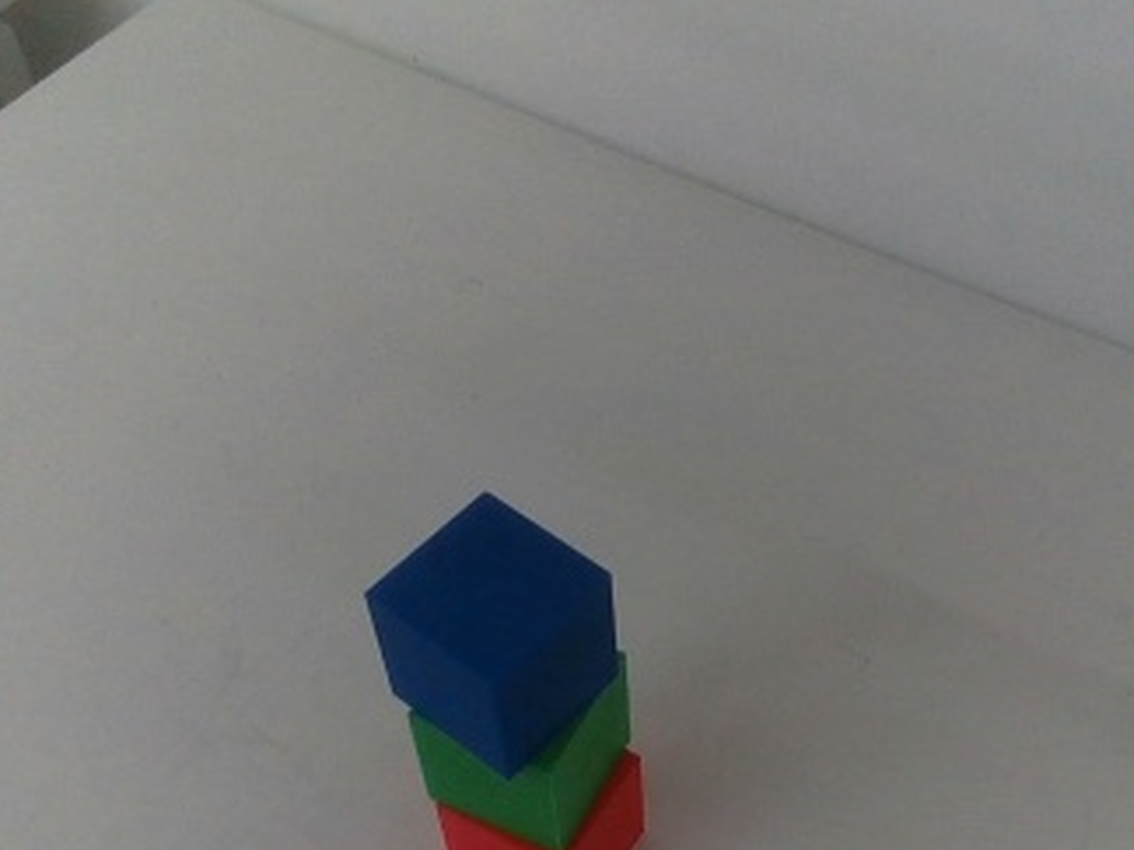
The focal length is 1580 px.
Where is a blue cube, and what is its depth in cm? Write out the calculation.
Pixel: (495, 606)
Edges: (420, 551), (581, 712)
Span in the image = sqrt((581 - 420)**2 + (712 - 551)**2) = 228 px
True span ~ 6.7 cm
Distance from the camera = focal length * true span / span in the image = 1580 * 6.7 / 228 = 46.4 cm
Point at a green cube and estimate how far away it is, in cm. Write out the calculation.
Pixel: (533, 802)
Edges: (431, 796), (625, 748)
Span in the image = sqrt((625 - 431)**2 + (796 - 748)**2) = 200 px
True span ~ 6.5 cm
Distance from the camera = focal length * true span / span in the image = 1580 * 6.5 / 200 = 51.4 cm
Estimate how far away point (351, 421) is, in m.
0.69
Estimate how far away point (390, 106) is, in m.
0.83
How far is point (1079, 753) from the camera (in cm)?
57.5
